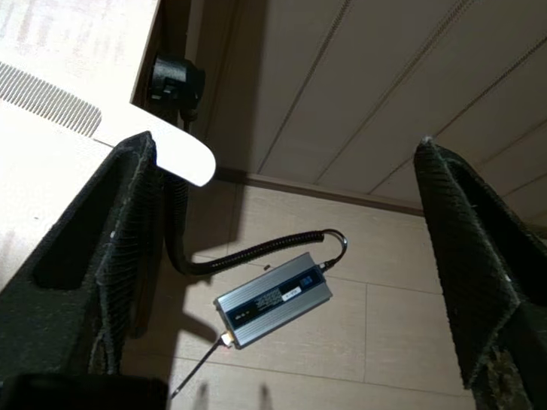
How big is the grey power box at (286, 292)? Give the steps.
Physical size ≈ 24.4 cm
Edges: (226, 324), (322, 274)
Size in the image = sqrt((322 - 226)^2 + (324 - 274)^2) = 108 px
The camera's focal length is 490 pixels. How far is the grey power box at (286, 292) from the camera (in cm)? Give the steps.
Depth = focal length * physical size / size in the image = 490 * 24.4 / 108 = 110.7 cm
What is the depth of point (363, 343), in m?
1.115
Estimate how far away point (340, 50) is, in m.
0.698
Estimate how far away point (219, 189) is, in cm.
118.7
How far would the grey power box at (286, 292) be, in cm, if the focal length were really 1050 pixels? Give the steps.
Depth = focal length * physical size / size in the image = 1050 * 24.4 / 108 = 237.2 cm
